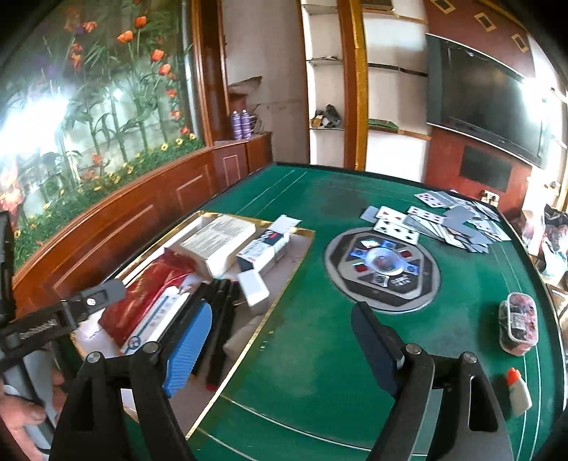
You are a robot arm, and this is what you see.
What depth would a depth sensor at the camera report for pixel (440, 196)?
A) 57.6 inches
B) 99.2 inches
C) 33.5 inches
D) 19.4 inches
D)
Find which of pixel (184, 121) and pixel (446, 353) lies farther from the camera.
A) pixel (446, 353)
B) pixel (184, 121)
B)
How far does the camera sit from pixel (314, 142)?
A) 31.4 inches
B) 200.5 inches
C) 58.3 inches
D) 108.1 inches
C)
